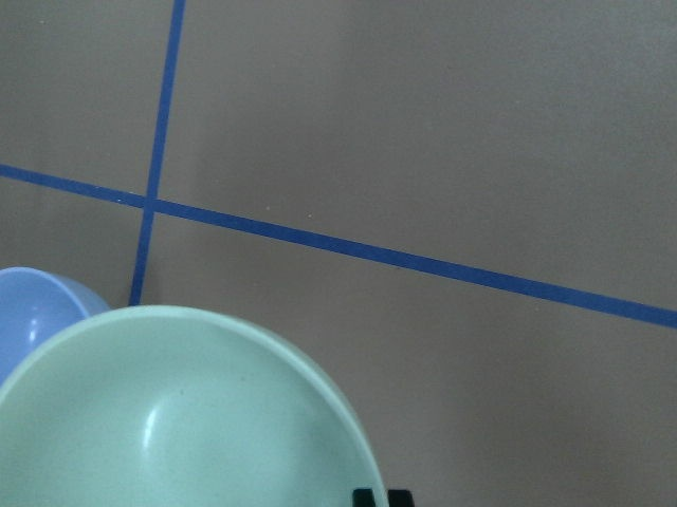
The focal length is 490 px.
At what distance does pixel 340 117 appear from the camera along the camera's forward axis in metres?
0.34

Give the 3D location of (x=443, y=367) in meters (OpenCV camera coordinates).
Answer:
(0.069, 0.076, 0.321)

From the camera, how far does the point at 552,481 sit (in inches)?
11.96

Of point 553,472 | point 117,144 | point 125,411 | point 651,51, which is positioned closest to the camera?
point 125,411

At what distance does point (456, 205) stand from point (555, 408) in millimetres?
141

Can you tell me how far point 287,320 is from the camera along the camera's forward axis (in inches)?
13.79

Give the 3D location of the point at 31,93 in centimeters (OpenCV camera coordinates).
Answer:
(-25.9, -13.4, 40.9)

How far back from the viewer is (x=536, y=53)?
30.0cm

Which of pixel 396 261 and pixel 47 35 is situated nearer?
pixel 396 261

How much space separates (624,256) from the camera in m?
0.29

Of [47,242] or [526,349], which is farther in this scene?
[47,242]

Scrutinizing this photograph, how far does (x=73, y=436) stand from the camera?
18.0 cm

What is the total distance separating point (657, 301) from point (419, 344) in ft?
0.47

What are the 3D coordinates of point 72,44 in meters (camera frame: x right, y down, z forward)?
(-0.217, -0.169, 0.397)

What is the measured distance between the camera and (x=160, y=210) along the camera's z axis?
1.238 feet

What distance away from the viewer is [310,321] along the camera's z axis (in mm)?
346

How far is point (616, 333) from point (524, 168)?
114mm

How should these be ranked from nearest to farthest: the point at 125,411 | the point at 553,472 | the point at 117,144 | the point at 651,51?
1. the point at 125,411
2. the point at 651,51
3. the point at 553,472
4. the point at 117,144

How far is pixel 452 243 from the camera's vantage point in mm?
317

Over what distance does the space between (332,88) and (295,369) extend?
22.3 centimetres

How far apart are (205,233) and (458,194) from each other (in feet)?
0.61

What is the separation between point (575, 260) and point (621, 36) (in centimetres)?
13.5
